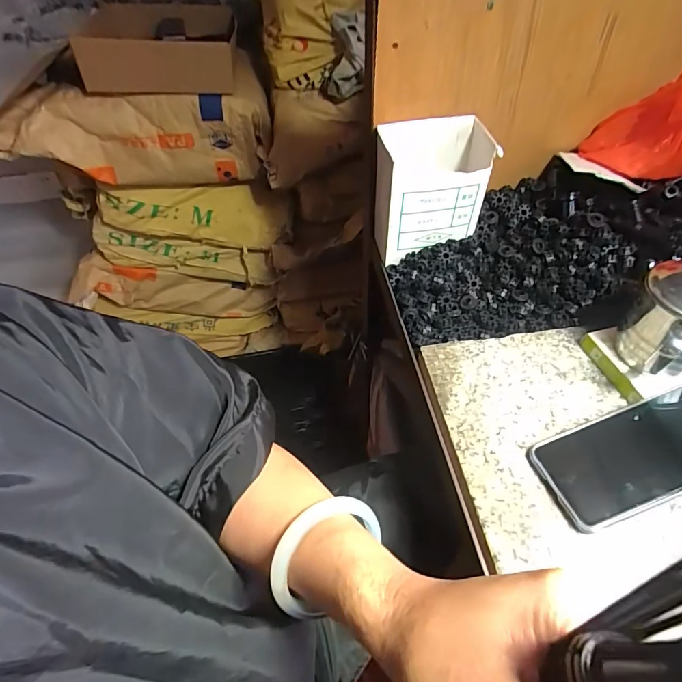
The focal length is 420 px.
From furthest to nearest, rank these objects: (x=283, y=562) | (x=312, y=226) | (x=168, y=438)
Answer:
(x=312, y=226) > (x=168, y=438) > (x=283, y=562)

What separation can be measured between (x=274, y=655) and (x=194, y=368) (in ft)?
0.600

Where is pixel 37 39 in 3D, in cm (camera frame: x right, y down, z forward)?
(-80.9, -80.6, 111.8)

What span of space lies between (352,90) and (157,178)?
1.487ft

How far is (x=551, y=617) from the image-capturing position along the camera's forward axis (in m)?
0.145

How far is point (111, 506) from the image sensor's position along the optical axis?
182 mm

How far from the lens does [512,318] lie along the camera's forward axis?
47.2 centimetres

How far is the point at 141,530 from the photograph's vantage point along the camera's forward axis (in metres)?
0.197

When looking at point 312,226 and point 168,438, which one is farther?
point 312,226

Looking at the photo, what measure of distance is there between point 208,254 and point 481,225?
31.12 inches

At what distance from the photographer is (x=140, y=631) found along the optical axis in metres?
0.179

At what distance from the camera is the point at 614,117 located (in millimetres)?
497

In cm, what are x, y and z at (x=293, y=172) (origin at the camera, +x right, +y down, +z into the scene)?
(-9.8, -34.7, 86.4)

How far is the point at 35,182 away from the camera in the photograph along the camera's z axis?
1.417 meters

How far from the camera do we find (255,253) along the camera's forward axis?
1095mm

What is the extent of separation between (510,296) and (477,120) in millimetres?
206

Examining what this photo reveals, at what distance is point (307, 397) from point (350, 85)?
30.33 inches

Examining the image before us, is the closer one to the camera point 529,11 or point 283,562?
point 283,562

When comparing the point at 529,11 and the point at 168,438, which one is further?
the point at 529,11

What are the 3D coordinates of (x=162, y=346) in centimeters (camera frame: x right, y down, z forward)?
(-11.8, 0.3, 27.8)

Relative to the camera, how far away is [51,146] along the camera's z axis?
82.8cm

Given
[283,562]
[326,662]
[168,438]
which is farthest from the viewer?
[326,662]

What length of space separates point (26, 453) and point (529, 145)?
597mm
